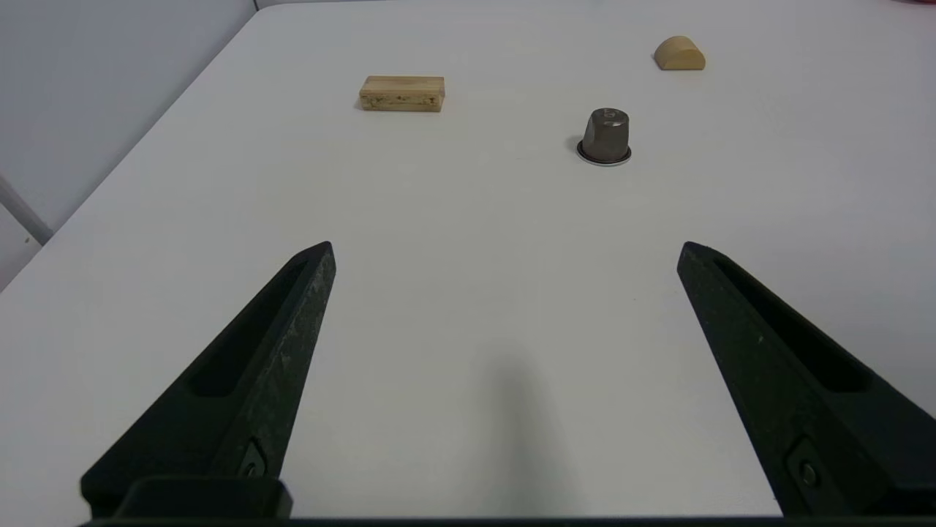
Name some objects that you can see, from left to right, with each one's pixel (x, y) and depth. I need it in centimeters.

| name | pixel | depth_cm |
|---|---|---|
| rectangular wooden block | [377, 93] | 35.9 |
| gray metallic coffee capsule | [605, 141] | 29.7 |
| semicircular wooden block | [676, 53] | 39.1 |

